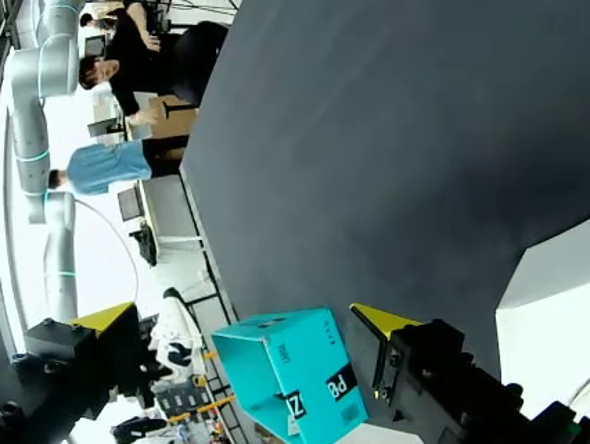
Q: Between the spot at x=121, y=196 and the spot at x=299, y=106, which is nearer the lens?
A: the spot at x=299, y=106
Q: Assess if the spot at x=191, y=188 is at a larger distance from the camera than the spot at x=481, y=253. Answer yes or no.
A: yes
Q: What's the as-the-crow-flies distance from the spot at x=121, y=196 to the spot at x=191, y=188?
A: about 2303 mm
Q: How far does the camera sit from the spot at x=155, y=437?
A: about 2406 mm
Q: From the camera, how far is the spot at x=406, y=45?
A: about 302 mm
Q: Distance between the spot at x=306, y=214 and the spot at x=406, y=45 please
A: about 352 mm
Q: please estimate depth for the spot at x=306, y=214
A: about 562 mm
